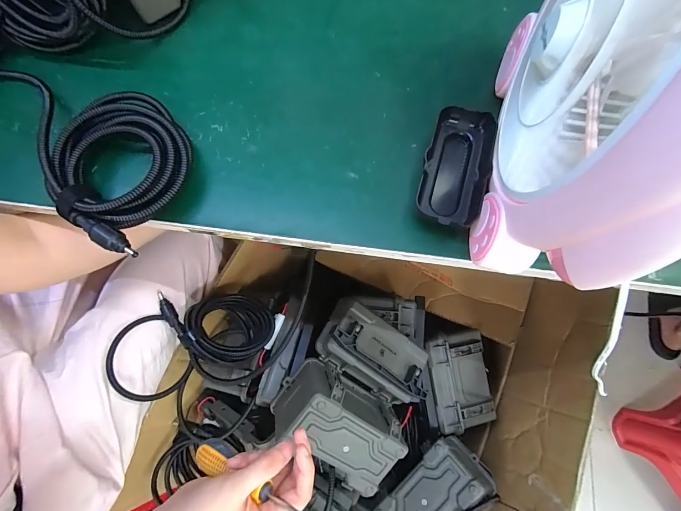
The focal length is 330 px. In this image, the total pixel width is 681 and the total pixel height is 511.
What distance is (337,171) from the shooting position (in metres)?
0.304

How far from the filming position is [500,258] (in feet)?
0.790

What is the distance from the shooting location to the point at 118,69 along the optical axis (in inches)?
13.61

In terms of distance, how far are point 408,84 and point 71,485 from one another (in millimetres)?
545

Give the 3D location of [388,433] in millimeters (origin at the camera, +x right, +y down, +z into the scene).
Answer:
(63, 236, 431)

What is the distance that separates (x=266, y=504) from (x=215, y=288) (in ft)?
1.016

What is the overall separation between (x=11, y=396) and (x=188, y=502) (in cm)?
25.6

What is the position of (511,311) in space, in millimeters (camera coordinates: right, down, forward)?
(345, 113, 657)

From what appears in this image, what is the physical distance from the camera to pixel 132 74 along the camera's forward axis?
34.1cm

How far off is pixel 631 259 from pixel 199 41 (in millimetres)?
419

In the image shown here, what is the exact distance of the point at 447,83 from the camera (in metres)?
0.326

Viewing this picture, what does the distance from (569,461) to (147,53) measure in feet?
2.387

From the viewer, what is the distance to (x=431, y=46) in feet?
1.107

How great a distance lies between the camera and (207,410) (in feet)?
1.773

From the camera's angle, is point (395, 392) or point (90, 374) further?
point (395, 392)

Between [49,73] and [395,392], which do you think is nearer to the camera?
[49,73]

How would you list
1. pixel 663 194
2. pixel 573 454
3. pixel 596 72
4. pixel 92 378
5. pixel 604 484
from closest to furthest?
1. pixel 663 194
2. pixel 596 72
3. pixel 92 378
4. pixel 573 454
5. pixel 604 484

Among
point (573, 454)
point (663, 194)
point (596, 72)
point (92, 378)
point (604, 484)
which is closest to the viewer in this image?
point (663, 194)

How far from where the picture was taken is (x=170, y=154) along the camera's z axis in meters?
0.288

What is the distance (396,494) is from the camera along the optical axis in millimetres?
496

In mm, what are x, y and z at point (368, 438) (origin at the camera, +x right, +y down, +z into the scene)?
(36, 235, 418)

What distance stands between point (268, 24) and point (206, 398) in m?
0.548

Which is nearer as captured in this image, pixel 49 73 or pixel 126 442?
pixel 49 73
